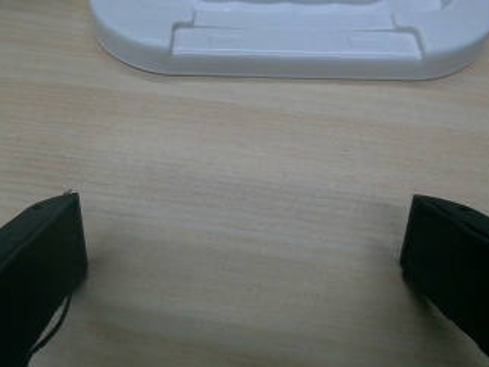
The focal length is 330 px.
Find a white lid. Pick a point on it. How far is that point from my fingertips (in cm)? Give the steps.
Where the fingertips would meet: pixel (238, 202), depth ~ 11.2 cm
White lid: pixel (294, 38), depth ~ 12.7 cm
Ahead = object depth - fingertip depth = 12.7 - 11.2 = 1.5 cm
Right of the fingertips ~ 2.3 cm
Down from the fingertips ~ -6.2 cm
Distance = sqrt(ahead**2 + right**2 + down**2) = sqrt(1.5**2 + 2.3**2 + (-6.2)**2) = 6.8 cm
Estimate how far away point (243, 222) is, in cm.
10.3
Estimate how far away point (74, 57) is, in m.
0.137
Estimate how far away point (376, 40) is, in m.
0.126
